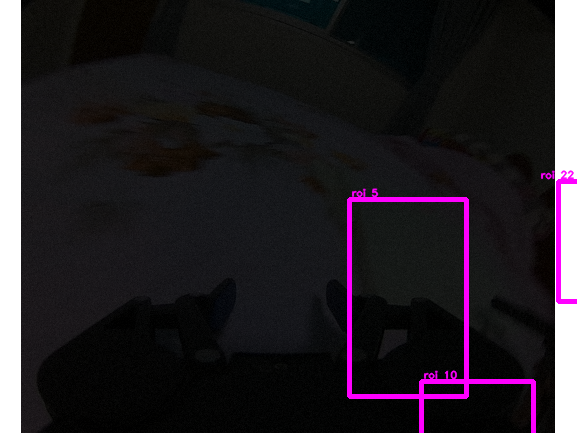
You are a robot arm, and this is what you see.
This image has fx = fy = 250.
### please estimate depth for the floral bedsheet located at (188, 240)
about 6.8 in

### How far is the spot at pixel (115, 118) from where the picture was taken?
about 10.5 in

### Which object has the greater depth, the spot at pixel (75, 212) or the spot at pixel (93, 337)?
the spot at pixel (75, 212)

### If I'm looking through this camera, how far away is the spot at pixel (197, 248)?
about 6.7 in

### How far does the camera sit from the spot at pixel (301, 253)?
about 8.3 in

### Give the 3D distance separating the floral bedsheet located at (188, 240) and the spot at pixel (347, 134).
about 27.7 in

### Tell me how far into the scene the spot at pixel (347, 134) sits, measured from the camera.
about 29.2 in

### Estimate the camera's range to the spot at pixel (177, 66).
about 28.1 in

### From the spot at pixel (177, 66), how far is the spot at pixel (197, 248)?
about 34.5 in

